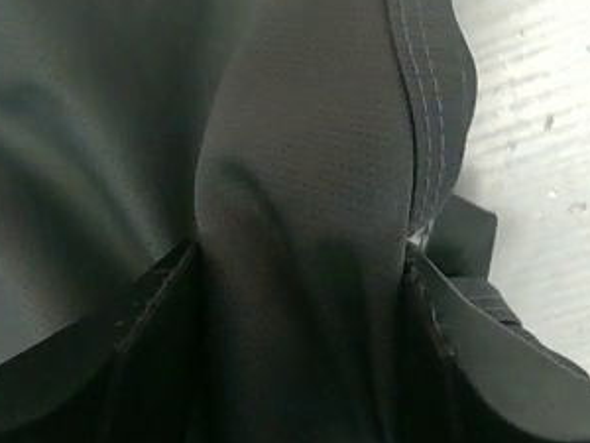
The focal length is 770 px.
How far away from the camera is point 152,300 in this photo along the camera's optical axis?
118mm

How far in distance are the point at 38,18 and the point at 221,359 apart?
8.6 centimetres

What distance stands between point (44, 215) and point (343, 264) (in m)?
0.078

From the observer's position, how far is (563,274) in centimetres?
20.8

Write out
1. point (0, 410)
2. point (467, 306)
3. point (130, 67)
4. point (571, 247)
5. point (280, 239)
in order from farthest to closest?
point (571, 247) → point (130, 67) → point (280, 239) → point (467, 306) → point (0, 410)

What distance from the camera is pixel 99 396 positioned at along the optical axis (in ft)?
0.286

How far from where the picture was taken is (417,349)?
99mm

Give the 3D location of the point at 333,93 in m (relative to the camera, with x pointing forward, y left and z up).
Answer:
(0.144, -0.007, 0.024)

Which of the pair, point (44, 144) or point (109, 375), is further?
point (44, 144)

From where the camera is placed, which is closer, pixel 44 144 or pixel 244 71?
pixel 244 71

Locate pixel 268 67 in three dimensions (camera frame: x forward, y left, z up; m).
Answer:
(0.149, 0.005, 0.030)

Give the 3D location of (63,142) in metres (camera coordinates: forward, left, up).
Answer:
(0.176, 0.052, 0.018)

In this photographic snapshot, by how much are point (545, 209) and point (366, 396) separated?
0.088m

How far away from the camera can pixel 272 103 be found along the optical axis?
0.144 metres

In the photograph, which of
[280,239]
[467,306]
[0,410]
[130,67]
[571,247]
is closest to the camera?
[0,410]

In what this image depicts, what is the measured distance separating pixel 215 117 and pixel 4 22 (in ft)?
0.190

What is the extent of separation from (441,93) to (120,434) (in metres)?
0.092

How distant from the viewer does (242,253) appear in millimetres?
141

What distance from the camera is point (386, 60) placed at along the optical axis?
0.149m

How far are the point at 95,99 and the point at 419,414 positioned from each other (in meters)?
0.118

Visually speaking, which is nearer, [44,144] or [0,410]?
[0,410]

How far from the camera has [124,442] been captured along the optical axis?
98 mm

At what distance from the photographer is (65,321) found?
0.175 meters
